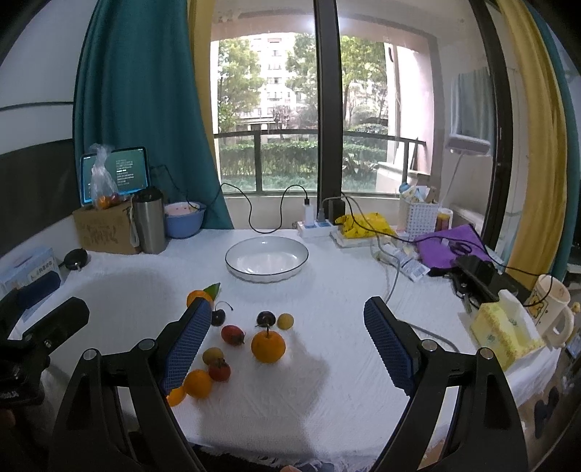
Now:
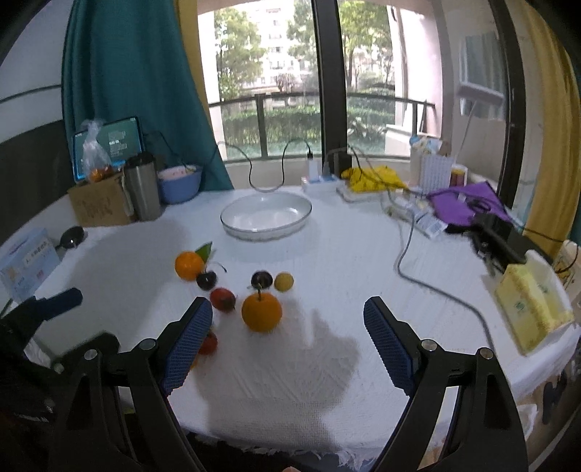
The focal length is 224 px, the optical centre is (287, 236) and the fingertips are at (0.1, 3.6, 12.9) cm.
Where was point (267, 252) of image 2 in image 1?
[268, 294]
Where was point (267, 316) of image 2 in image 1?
[272, 349]
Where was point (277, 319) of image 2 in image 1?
[281, 353]
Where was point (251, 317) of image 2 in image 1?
[259, 350]
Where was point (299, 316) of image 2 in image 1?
[299, 350]
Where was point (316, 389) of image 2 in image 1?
[315, 409]
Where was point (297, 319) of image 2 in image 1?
[297, 353]
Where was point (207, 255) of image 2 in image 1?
[215, 294]
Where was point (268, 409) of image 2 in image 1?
[275, 425]
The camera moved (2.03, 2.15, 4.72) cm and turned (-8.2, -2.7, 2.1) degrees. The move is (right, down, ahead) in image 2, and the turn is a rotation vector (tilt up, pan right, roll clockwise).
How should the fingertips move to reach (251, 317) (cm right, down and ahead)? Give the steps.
Same point in image 1: (259, 350)
Lens distortion: noticeable, but triangulation still works here
Without the rotation = (259, 350) rotated by (8.2, 2.7, -2.1) degrees = (274, 312)
Disparity in x = 274 - 251 = 23 px
Pixels from centre = 274 - 287 = -13 px
Depth = (focal length * move right - pixels from centre * move ahead) / disparity = (224 * 2.03 - (-13) * 4.72) / 23 = (454.72 - (-61.36)) / 23 = 516.08 / 23 = 22.4 cm
Right of the camera ~ -3.8 cm
Down from the camera ~ 8.5 cm
From the fingertips = (right, down, depth) - fingertips = (-3.8, 8.5, 22.4) - (0.1, 3.6, 12.9) = (-3.9, 4.9, 9.5) cm
Is that point where the fingertips would close? no
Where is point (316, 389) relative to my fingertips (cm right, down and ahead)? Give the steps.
Same point in image 1: (315, 409)
Lens distortion: too large to triangulate
Estimated depth ~ 16.5 cm
Right of the camera ~ 2.5 cm
Down from the camera ~ 13.7 cm
From the fingertips = (right, down, depth) - fingertips = (2.5, 13.7, 16.5) - (0.1, 3.6, 12.9) = (2.4, 10.1, 3.6) cm
Is that point where the fingertips would close? no
